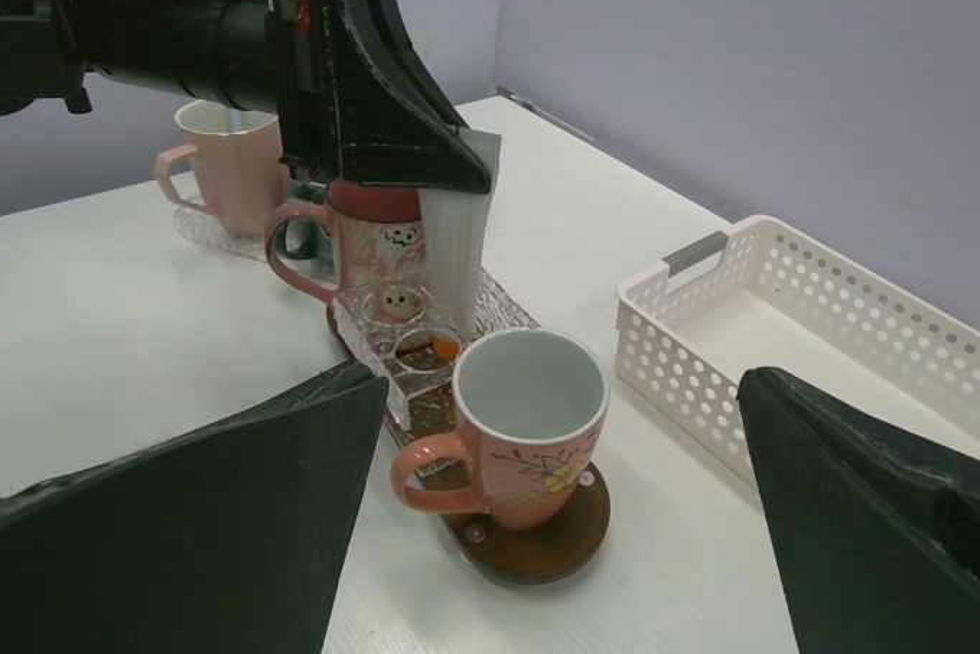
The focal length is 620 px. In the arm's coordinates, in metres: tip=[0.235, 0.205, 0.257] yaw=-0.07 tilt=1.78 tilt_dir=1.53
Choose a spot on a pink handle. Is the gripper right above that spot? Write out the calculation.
Pink handle: at (442, 445)
Where the gripper would land: below the image
Error right in the image ~ -0.045 m
Error up in the image ~ 0.094 m
Image right, in the arm's axes = (cos(yaw), sin(yaw)) = (cos(-0.07), sin(-0.07)) = (0.998, -0.070)
Image up, in the arm's axes = (-sin(yaw), cos(yaw)) = (0.070, 0.998)
Move = error right * image right + error up * image up = -0.045 * (0.998, -0.070) + 0.094 * (0.070, 0.998) = (-0.038, 0.097) m
Target = tip + move = (0.235, 0.205) + (-0.038, 0.097) = (0.197, 0.302) m
Length of the move = sqrt((-0.038)**2 + 0.097**2) = 0.104 m
Lined up (within 0.02 m)? 0.104 >= 0.02, so no
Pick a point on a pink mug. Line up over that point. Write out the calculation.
Pink mug: at (531, 383)
Where the gripper would land: below the image
Error right in the image ~ -0.003 m
Error up in the image ~ 0.149 m
Image right, in the arm's axes = (cos(yaw), sin(yaw)) = (cos(-0.07), sin(-0.07)) = (0.998, -0.070)
Image up, in the arm's axes = (-sin(yaw), cos(yaw)) = (0.070, 0.998)
Move = error right * image right + error up * image up = -0.003 * (0.998, -0.070) + 0.149 * (0.070, 0.998) = (0.007, 0.149) m
Target = tip + move = (0.235, 0.205) + (0.007, 0.149) = (0.242, 0.354) m
Length of the move = sqrt(0.007**2 + 0.149**2) = 0.149 m
Lined up before the move (within 0.02 m)? 0.149 >= 0.02, so no
